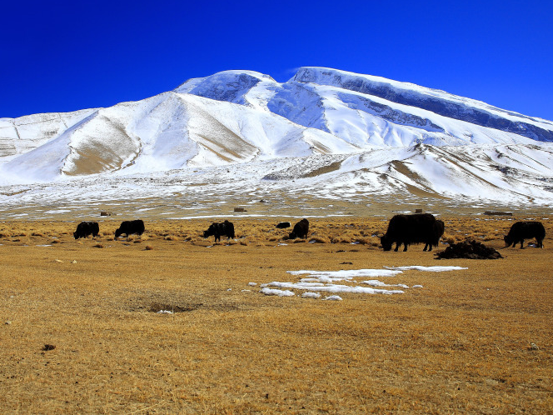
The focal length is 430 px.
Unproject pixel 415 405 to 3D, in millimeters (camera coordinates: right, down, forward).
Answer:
(1339, 1932, 4402)

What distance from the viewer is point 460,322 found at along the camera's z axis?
7.44 m

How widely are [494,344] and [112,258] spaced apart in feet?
48.2

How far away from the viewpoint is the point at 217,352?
5773 millimetres

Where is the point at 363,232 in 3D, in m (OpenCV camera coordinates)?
(6.36, 1.85, 32.93)

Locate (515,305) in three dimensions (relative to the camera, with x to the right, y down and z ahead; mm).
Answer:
(4694, 1946, 9110)

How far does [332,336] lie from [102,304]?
4.68 metres

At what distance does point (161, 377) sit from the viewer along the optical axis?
4846mm

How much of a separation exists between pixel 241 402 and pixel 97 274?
968cm

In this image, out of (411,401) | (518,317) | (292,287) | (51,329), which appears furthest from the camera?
(292,287)

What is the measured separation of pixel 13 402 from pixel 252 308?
4.88m

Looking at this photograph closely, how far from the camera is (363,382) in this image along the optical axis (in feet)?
15.9

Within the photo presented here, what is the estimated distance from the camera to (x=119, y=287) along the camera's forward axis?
33.8 feet

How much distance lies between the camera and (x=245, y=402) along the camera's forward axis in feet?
14.3

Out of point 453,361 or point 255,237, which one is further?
point 255,237

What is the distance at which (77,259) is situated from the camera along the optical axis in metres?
16.5

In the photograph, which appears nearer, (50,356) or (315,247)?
(50,356)

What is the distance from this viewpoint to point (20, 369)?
16.0 ft

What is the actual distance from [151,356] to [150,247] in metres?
18.0

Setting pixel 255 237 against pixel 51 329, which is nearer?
pixel 51 329

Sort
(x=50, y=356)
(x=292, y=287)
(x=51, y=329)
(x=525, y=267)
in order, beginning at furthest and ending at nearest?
(x=525, y=267), (x=292, y=287), (x=51, y=329), (x=50, y=356)

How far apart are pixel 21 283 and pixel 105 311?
3725mm

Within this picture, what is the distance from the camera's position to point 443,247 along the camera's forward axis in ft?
78.1
